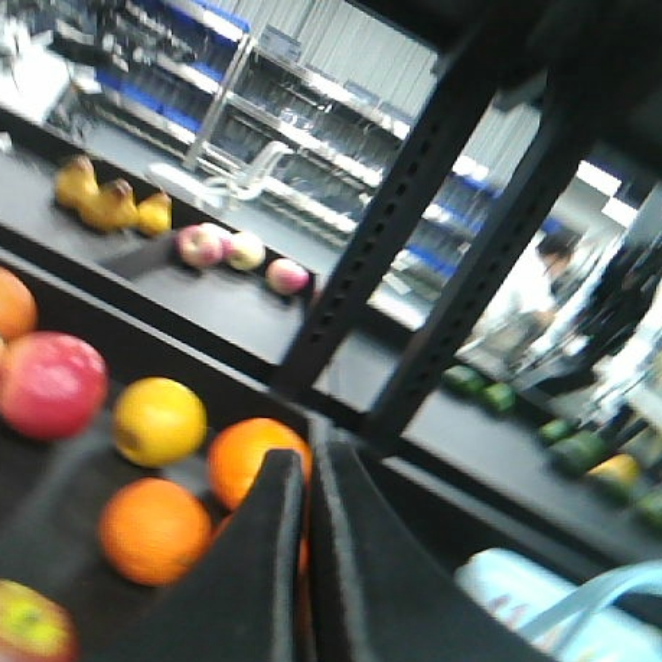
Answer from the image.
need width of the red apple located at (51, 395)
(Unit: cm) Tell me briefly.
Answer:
Looks like 8.5 cm.
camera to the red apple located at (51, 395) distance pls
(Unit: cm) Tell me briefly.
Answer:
Approximately 58.4 cm.
